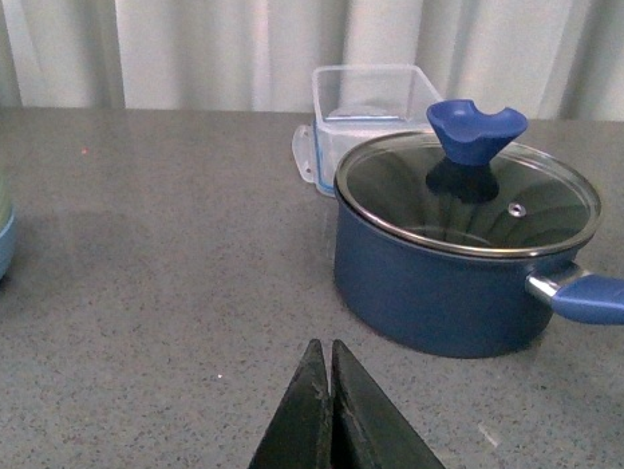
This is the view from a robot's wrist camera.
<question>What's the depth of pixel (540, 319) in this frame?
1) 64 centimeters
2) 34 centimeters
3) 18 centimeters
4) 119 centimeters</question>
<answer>2</answer>
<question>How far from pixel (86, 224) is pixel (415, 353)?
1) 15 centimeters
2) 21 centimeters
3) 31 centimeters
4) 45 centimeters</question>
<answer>3</answer>
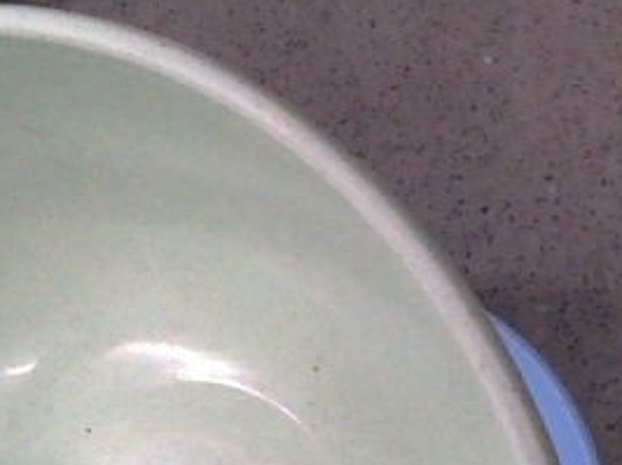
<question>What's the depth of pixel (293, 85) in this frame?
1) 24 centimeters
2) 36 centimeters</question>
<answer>2</answer>
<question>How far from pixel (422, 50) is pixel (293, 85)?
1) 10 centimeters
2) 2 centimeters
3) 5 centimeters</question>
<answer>3</answer>
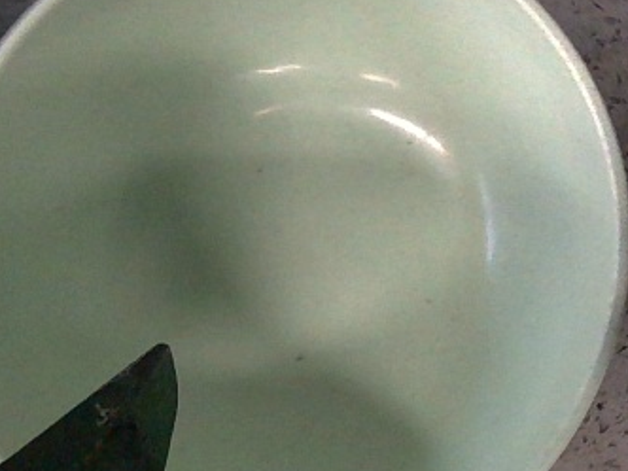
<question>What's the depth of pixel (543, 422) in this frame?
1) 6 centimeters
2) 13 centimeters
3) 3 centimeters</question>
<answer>2</answer>
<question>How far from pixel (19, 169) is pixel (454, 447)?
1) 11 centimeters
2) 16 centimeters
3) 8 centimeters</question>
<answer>1</answer>
